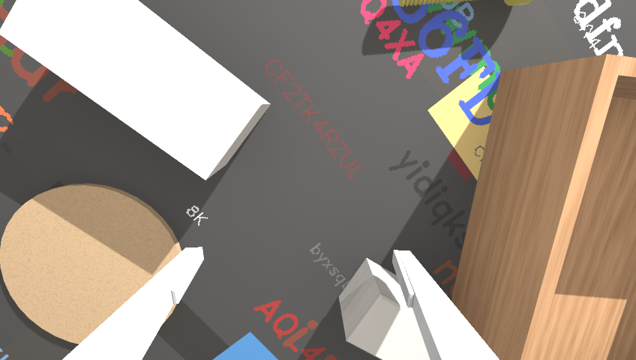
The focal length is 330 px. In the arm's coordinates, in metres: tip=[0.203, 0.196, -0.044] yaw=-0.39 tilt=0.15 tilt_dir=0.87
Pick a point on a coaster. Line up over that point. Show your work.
Coaster: pixel (82, 256)
Where the gripper would land: (298, 233)
Error right in the picture ≈ -0.113 m
Error up in the picture ≈ -0.011 m
Picture right, in the arm's axes = (cos(yaw), sin(yaw)) = (cos(-0.39), sin(-0.39)) = (0.925, -0.380)
Picture up, in the arm's axes = (-sin(yaw), cos(yaw)) = (0.380, 0.925)
Move = error right × picture right + error up × picture up = -0.113 × (0.925, -0.380) + (-0.011) × (0.380, 0.925) = (-0.109, 0.033) m
Goal = tip + move = (0.203, 0.196) + (-0.109, 0.033) = (0.094, 0.229) m
Distance to move = √((-0.109)² + 0.033²) = 0.114 m
Lined up to begin with (within 0.02 m)? 0.114 ≥ 0.02, so no
